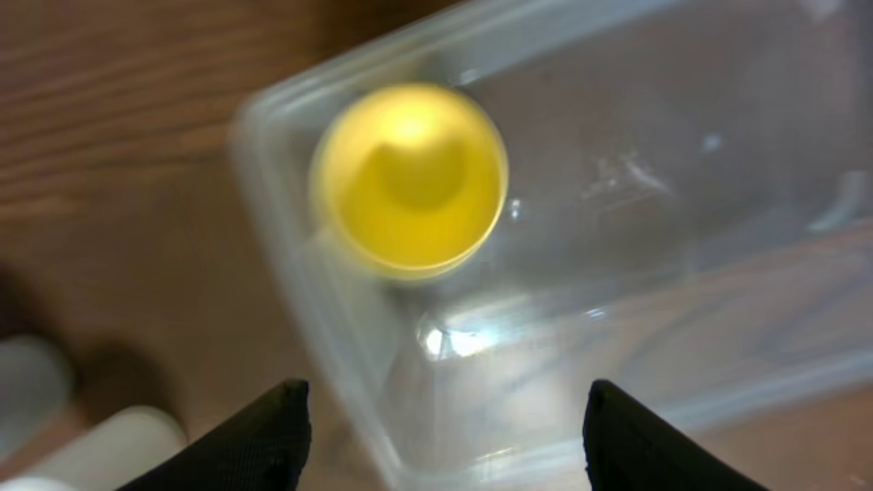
Is the container seen at [669, 272] farther from the right or left edge of the photo? left
Which side of the container seen at [669, 272] do I nudge, right or left, so it ends up farther from the middle of the image? left
